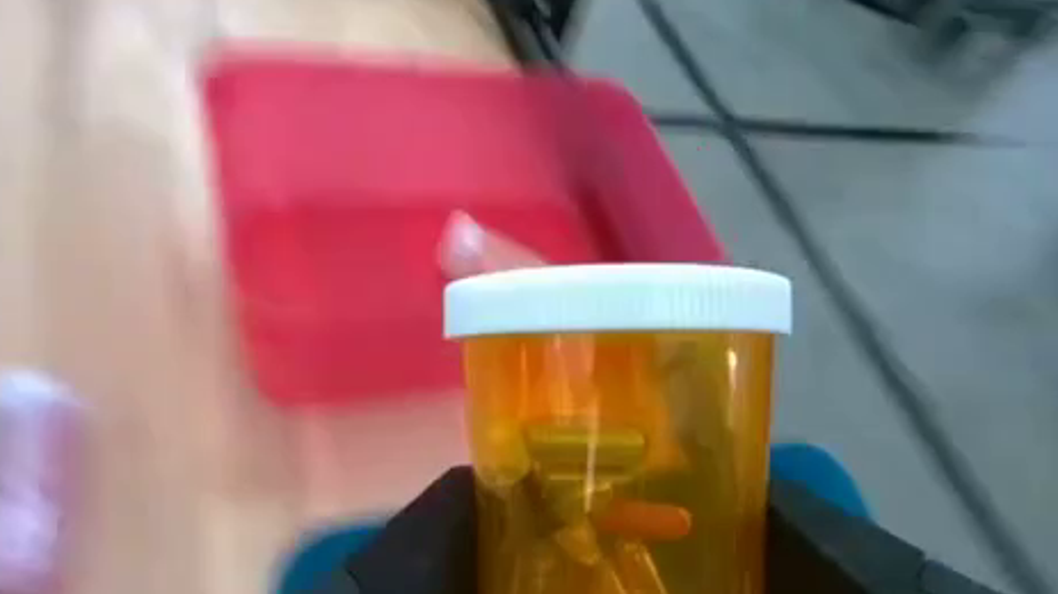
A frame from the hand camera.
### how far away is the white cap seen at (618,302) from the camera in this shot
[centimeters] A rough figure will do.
8 centimeters

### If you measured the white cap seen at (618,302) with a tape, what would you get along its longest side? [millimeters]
41 millimeters

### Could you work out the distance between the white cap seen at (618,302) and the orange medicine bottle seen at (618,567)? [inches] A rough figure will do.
1 inch

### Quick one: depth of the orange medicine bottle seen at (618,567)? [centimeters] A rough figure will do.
8 centimeters

